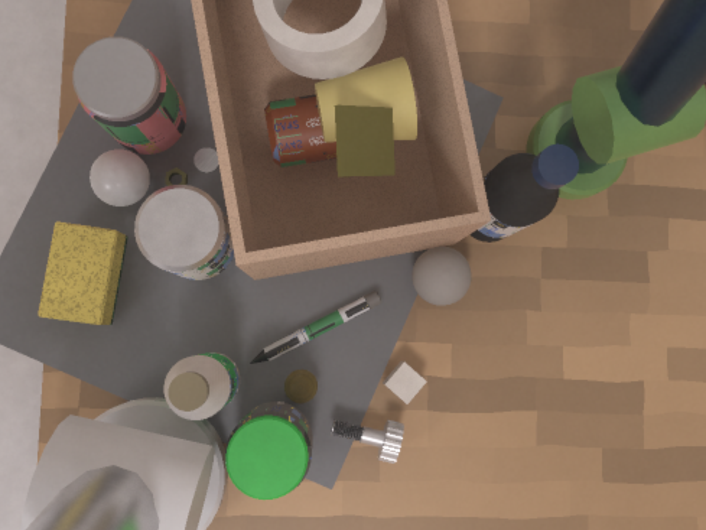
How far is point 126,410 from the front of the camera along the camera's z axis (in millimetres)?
710

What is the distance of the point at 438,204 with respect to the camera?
77.0 cm

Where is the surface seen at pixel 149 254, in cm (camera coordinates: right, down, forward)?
(-16.8, -0.8, 64.8)

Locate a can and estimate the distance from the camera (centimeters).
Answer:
(184,233), 65.1 centimeters

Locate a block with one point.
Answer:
(404, 381)

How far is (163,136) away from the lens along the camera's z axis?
723 mm

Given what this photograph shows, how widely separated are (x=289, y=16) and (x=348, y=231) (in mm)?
227

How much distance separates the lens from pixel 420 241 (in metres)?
0.68

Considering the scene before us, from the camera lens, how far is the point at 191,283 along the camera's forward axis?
757mm

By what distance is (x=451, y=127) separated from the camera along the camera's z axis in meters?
0.65

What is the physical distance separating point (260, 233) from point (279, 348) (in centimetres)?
11.4

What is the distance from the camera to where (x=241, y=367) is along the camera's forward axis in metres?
0.75

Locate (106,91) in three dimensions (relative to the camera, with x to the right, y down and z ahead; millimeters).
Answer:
(-202, -142, 640)

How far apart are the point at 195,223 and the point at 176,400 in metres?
0.15

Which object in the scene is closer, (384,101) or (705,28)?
(705,28)

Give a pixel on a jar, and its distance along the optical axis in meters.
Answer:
[269,451], 0.635 meters

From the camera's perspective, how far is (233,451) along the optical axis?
2.081 feet

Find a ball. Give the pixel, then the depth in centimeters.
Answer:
(119,178), 71.0 centimeters

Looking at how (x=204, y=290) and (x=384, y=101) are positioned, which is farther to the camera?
(x=204, y=290)

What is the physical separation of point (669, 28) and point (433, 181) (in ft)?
1.03
